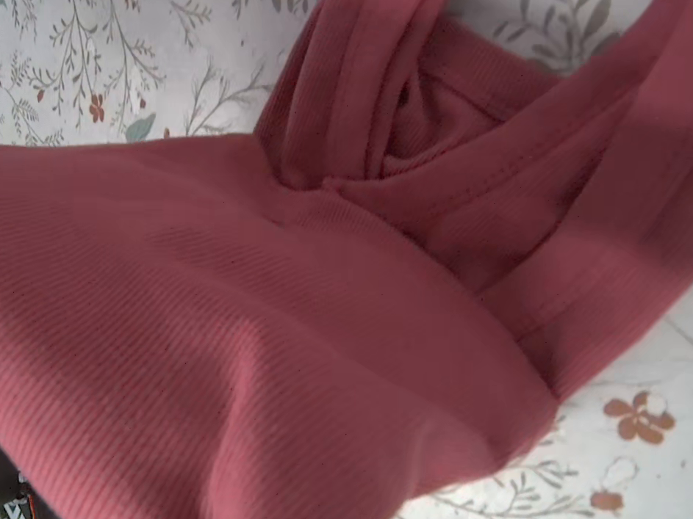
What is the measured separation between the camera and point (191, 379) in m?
0.094

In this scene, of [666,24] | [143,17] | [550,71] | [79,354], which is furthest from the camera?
[143,17]

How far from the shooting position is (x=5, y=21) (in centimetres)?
37.4

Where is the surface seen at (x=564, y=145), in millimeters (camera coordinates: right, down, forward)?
(66, -33, 175)

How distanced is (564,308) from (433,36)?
0.103m

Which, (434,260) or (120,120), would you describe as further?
(120,120)

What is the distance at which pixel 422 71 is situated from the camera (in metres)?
0.200

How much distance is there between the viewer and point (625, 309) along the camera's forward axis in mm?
166

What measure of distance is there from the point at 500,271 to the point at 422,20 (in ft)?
0.294

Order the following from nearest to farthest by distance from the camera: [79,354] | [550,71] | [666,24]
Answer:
[79,354]
[666,24]
[550,71]

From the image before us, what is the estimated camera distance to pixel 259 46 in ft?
0.801

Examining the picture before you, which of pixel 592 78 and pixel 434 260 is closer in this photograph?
pixel 592 78

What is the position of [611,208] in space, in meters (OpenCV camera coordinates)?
(0.075, -0.013, 0.163)

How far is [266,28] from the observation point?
24.2 centimetres

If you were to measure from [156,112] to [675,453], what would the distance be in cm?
28.1

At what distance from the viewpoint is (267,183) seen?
0.672ft

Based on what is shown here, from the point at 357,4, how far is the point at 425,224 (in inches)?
3.25

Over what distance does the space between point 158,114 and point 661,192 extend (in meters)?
0.244

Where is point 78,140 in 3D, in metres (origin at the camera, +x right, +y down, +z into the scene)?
(-0.192, -0.080, 0.329)

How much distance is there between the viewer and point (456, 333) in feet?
0.530

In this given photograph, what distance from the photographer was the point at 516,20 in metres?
0.189

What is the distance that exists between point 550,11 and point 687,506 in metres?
0.154

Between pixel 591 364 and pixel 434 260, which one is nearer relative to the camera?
pixel 591 364
